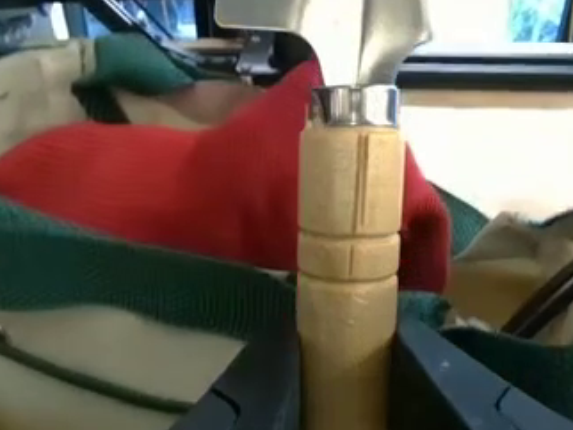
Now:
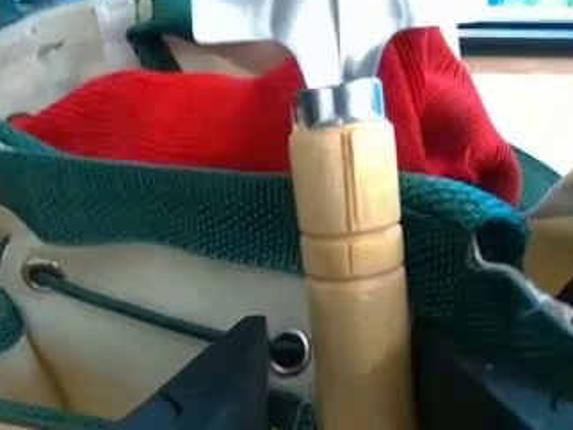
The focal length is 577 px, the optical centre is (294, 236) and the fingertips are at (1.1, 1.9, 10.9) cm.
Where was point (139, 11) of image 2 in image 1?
[84, 63]
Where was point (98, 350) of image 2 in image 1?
[40, 413]
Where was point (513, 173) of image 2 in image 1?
[442, 222]
